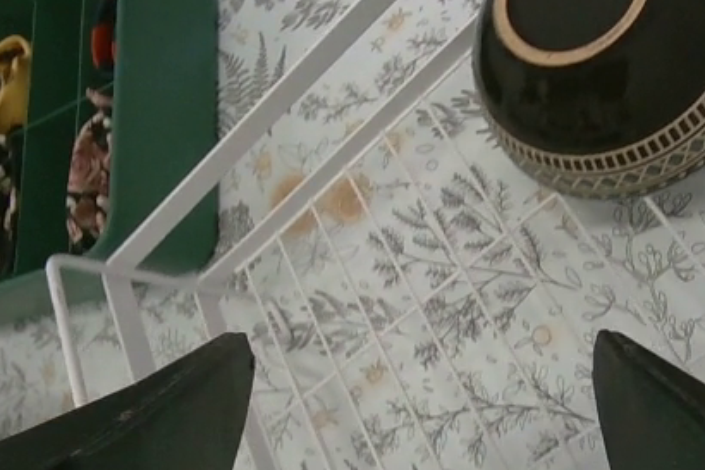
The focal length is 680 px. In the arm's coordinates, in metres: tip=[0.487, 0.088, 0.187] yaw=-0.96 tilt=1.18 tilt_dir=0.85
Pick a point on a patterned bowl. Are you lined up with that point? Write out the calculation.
Patterned bowl: pixel (623, 55)
Spot straight below the gripper: (625, 389)
Gap right in the image ≈ 0.034 m
Gap up in the image ≈ 0.095 m
Image right, in the arm's axes = (cos(yaw), sin(yaw)) = (cos(-0.96), sin(-0.96)) = (0.574, -0.819)
Image up, in the arm's axes = (-sin(yaw), cos(yaw)) = (0.819, 0.574)
Move = gap right × image right + gap up × image up = 0.034 × (0.574, -0.819) + 0.095 × (0.819, 0.574) = (0.097, 0.027) m
Target = tip + move = (0.487, 0.088) + (0.097, 0.027) = (0.584, 0.115) m
Length of the move = √(0.097² + 0.027²) = 0.101 m
Lined up (within 0.02 m)? 0.101 ≥ 0.02, so no
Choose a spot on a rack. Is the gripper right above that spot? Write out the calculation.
Rack: pixel (229, 296)
Spot straight below the gripper: (625, 389)
Gap right in the image ≈ -0.241 m
Gap up in the image ≈ 0.064 m
Image right, in the arm's axes = (cos(yaw), sin(yaw)) = (cos(-0.96), sin(-0.96)) = (0.574, -0.819)
Image up, in the arm's axes = (-sin(yaw), cos(yaw)) = (0.819, 0.574)
Move = gap right × image right + gap up × image up = -0.241 × (0.574, -0.819) + 0.064 × (0.819, 0.574) = (-0.086, 0.234) m
Target = tip + move = (0.487, 0.088) + (-0.086, 0.234) = (0.401, 0.322) m
Length of the move = √((-0.086)² + 0.234²) = 0.249 m
Lined up (within 0.02 m)? 0.249 ≥ 0.02, so no
